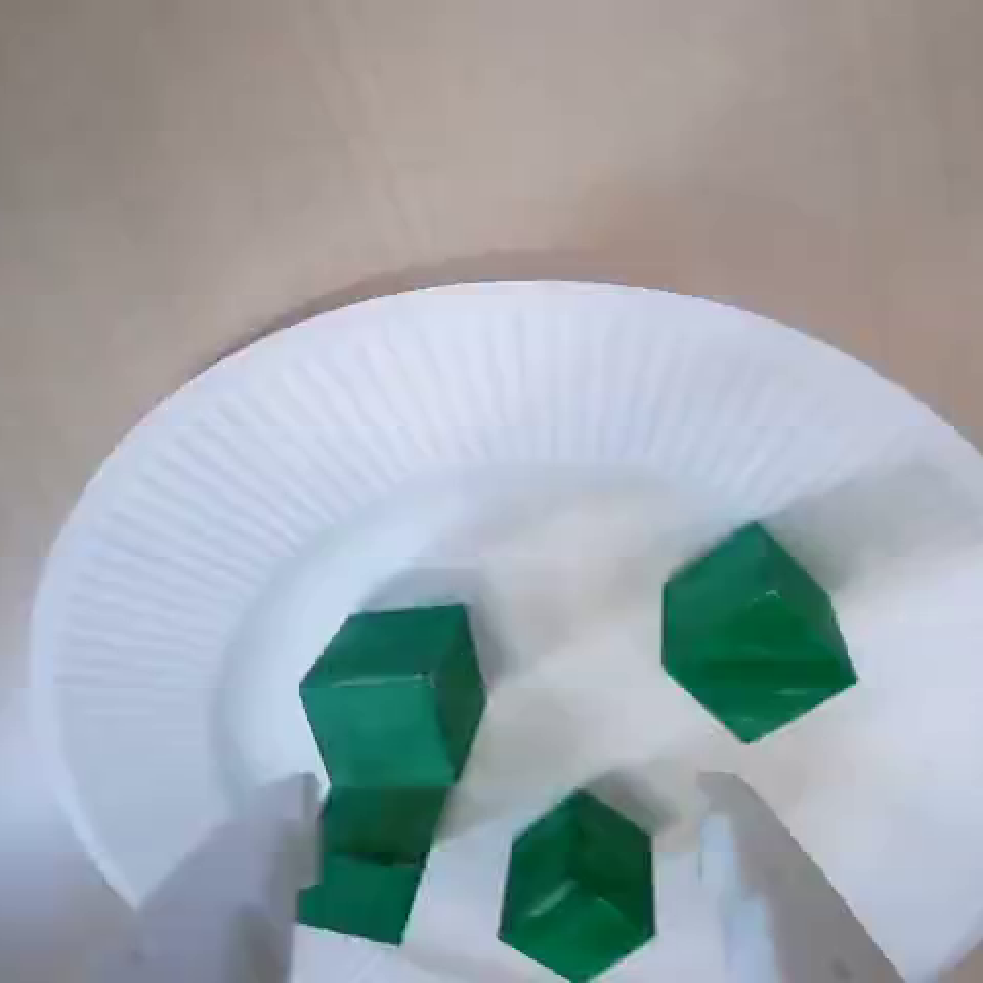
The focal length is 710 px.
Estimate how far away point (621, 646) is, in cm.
13.5
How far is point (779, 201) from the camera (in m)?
0.11
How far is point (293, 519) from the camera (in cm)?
12.1
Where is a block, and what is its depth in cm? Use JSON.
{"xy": [752, 635], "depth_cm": 10.8}
